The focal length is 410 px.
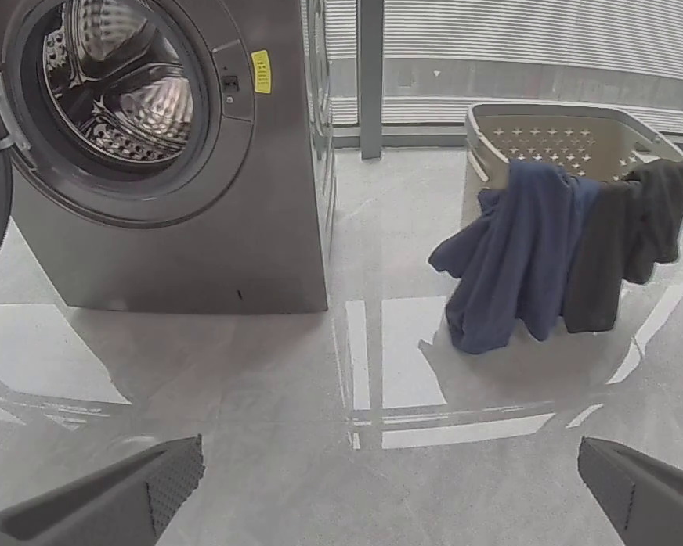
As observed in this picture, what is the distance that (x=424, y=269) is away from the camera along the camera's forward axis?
0.897m

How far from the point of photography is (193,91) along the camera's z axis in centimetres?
49.6

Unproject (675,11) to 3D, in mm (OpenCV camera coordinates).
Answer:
(1159, -906, 968)

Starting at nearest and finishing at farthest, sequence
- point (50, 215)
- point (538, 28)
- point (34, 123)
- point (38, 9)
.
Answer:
point (38, 9)
point (34, 123)
point (50, 215)
point (538, 28)

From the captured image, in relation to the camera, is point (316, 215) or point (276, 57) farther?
point (316, 215)

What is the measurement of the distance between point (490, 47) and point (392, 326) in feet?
3.211

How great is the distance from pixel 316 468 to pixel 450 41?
122.1 cm

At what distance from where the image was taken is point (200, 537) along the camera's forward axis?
20.80 inches

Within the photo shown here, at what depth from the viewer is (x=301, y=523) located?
1.778 feet

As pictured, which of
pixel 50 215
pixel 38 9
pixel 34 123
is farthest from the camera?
pixel 50 215

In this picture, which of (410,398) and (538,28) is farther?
(538,28)

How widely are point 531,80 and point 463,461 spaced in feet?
4.029

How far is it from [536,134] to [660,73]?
995mm

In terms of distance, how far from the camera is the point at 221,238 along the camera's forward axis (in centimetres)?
67.2

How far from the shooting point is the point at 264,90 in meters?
0.488

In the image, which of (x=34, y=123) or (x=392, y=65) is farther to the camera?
(x=392, y=65)

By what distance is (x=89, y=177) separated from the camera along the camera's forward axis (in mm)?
594

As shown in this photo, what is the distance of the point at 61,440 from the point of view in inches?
24.89

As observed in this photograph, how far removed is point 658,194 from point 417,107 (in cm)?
93.1

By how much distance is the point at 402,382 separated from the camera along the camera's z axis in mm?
699

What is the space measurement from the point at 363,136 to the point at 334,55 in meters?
0.267

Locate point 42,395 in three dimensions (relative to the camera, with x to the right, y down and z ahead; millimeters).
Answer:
(-586, 247, 695)

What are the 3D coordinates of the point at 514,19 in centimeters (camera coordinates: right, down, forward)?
(53.7, -79.9, 107.0)
